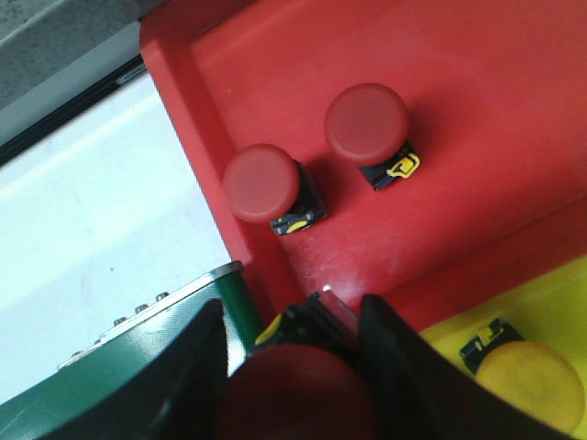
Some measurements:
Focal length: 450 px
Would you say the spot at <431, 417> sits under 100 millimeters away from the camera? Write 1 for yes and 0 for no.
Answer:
1
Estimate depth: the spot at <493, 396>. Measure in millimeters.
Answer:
The camera is 72 millimeters from the spot at <493, 396>.
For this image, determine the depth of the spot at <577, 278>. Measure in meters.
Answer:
Estimated at 0.238 meters.
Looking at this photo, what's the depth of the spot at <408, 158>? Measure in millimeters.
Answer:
235 millimeters or so.
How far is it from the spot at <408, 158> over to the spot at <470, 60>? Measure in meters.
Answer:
0.082 meters or so.
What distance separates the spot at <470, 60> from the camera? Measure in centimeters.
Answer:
About 26.7 centimeters.
